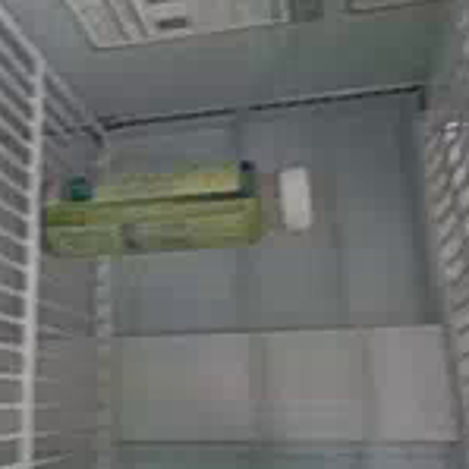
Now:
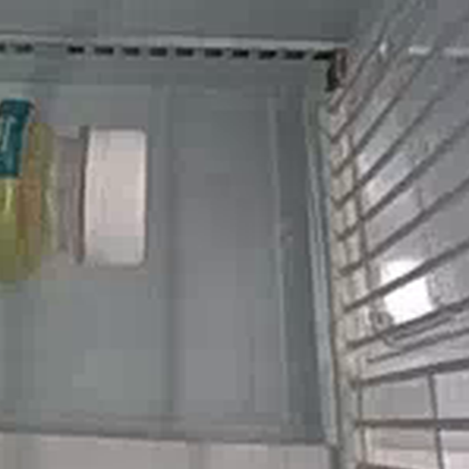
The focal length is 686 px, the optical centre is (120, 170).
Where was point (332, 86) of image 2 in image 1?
[422, 108]
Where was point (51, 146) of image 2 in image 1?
[262, 178]
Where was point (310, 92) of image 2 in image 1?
[408, 112]
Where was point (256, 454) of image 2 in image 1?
[397, 332]
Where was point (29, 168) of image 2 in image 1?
[256, 192]
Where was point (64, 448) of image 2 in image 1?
[283, 338]
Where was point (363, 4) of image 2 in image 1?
[429, 61]
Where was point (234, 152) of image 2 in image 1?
[365, 155]
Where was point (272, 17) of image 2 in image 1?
[374, 74]
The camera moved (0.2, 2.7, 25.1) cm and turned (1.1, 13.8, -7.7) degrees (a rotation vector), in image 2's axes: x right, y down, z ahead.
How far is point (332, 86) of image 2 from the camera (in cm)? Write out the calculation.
Same point in image 1: (422, 108)
Lens distortion: small
Without the rotation = (422, 108) rotated by (-1.1, -13.8, 7.7) degrees = (245, 153)
Disparity in x = 245 - 332 = -87 px
Pixels from centre = 245 - 120 = 125 px
Depth = (focal length * move right - pixels from centre * move ahead) / disparity = (686 * 0.2 - 125 * 25.1) / (-87) = (137.2 - 3137.5) / (-87) = -3000.3 / (-87) = 34.5 cm
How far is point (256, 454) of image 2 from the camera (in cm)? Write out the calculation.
Same point in image 1: (397, 332)
Lens distortion: small
Without the rotation = (397, 332) rotated by (-1.1, -13.8, 7.7) degrees = (197, 359)
Disparity in y = 359 - 454 = -95 px
Pixels from centre = 359 - 170 = 189 px
Depth = (focal length * move down - pixels from centre * move ahead) / disparity = (686 * 2.7 - 189 * 25.1) / (-95) = (1852.2 - 4743.9) / (-95) = -2891.7 / (-95) = 30.4 cm
